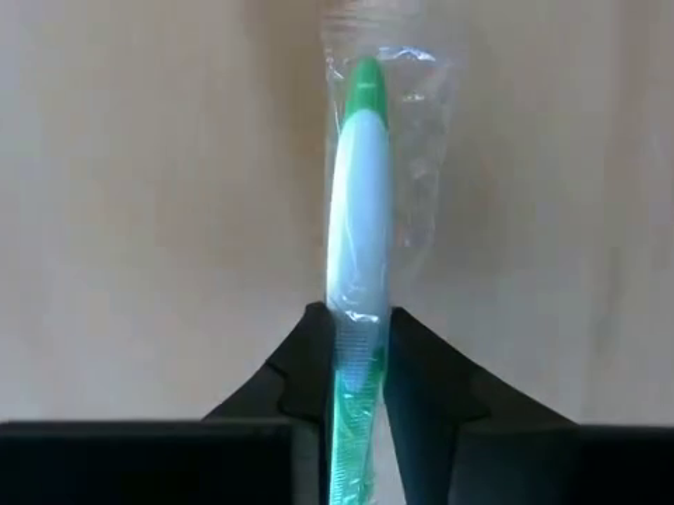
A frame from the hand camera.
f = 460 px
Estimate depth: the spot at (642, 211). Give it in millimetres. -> 115 millimetres
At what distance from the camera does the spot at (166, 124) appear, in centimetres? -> 10.0 centimetres
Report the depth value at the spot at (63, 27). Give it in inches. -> 3.7 inches
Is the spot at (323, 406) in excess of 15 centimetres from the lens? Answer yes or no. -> No
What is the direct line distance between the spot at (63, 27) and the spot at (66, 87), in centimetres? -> 1.2 centimetres
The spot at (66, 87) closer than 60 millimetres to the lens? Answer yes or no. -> No
